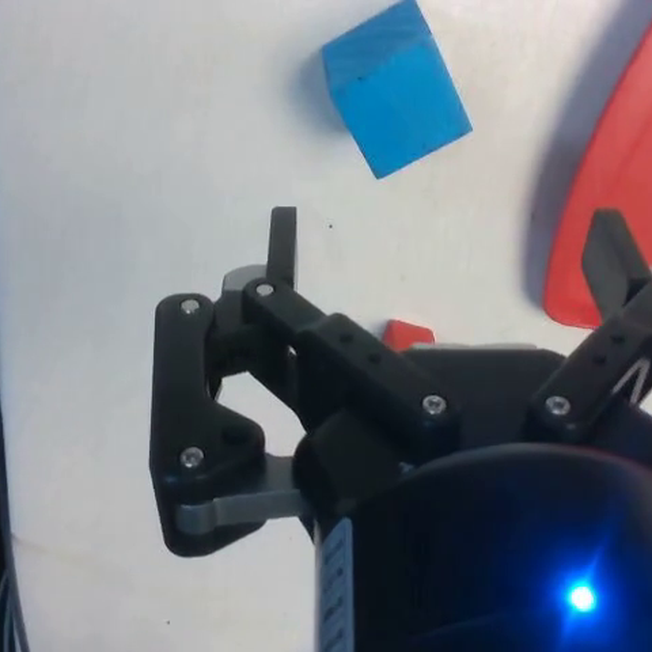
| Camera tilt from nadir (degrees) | 38 |
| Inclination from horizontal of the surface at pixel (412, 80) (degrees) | 2 |
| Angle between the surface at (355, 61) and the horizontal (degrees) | 89 |
